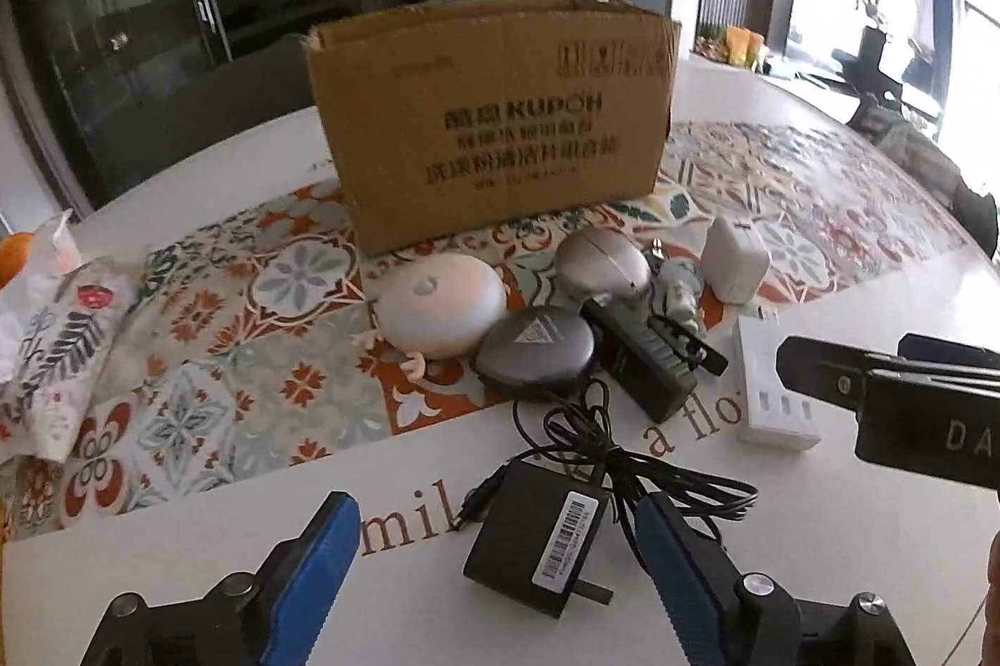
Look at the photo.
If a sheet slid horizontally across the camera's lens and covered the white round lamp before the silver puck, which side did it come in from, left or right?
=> Left.
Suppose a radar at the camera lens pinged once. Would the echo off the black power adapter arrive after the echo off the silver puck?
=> No.
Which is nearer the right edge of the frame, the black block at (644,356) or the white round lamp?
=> The black block.
